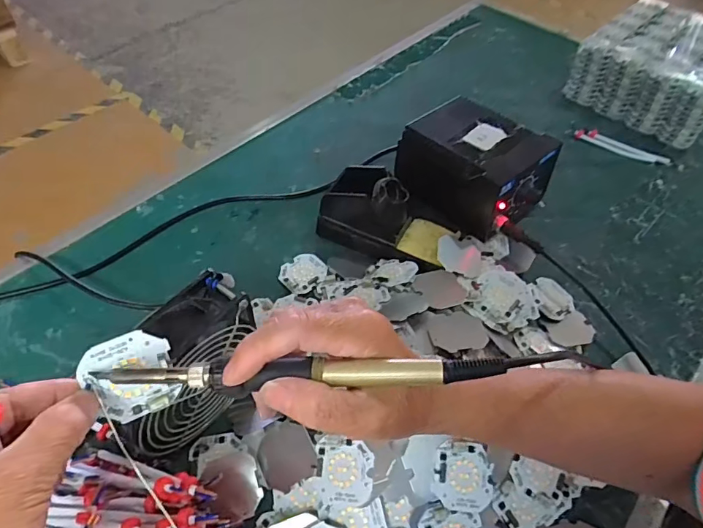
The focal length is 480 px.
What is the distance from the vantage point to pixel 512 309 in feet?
1.490

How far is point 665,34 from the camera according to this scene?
0.687 metres

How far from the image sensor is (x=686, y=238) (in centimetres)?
55.2

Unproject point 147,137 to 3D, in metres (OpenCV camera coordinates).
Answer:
(-0.710, -0.440, 1.673)

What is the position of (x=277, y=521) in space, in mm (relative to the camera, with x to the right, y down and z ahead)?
(-55, 192, 358)

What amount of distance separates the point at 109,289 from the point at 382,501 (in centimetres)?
32.7

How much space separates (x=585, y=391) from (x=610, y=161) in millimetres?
439

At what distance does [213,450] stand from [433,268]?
26.6 centimetres

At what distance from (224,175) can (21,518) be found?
1.469 ft

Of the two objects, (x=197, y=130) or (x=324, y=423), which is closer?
(x=324, y=423)

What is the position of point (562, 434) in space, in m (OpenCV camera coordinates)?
(0.133, 0.107, 0.303)

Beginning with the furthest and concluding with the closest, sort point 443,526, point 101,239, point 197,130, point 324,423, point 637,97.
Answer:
point 197,130 → point 637,97 → point 101,239 → point 443,526 → point 324,423

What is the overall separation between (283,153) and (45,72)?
6.714 feet

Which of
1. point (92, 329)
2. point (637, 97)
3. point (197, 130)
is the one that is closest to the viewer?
point (92, 329)

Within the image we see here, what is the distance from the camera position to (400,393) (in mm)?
245

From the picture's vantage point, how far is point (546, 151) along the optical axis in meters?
0.498

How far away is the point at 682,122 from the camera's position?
636 millimetres

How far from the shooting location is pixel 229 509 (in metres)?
0.361

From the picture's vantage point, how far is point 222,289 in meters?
0.357

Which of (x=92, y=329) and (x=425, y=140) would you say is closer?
(x=92, y=329)

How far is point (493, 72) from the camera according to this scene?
757mm

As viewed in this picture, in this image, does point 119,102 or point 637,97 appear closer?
point 637,97

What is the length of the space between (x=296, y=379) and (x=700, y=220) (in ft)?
1.848
